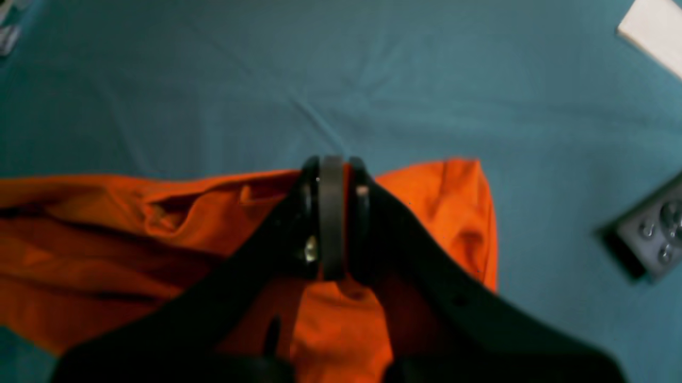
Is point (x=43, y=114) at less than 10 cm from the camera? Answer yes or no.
no
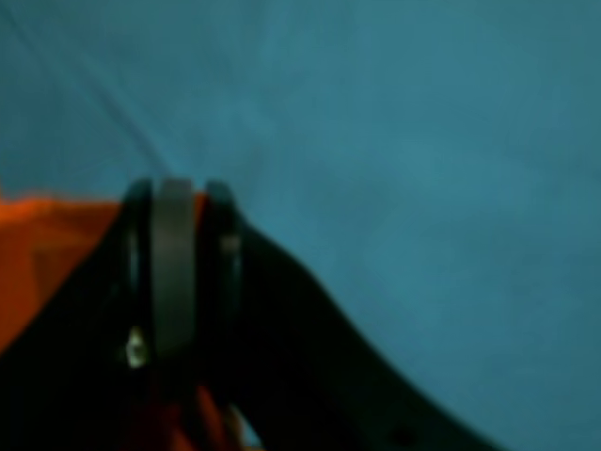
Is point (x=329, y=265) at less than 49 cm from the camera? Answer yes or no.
yes
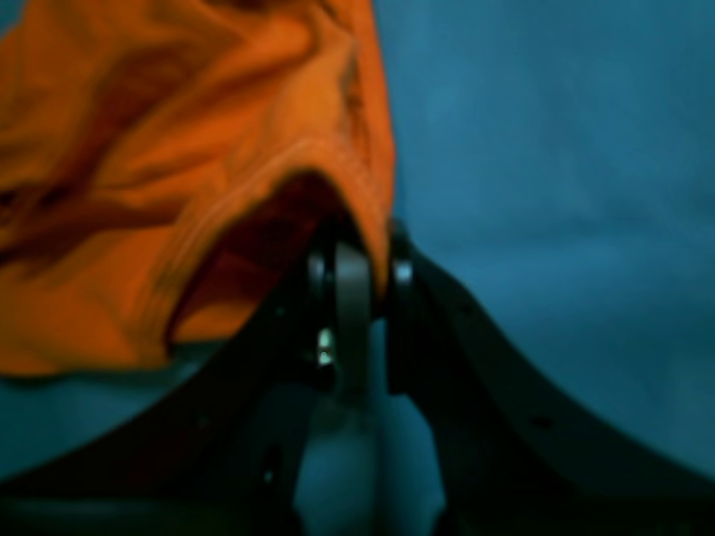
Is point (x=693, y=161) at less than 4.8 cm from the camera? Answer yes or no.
no
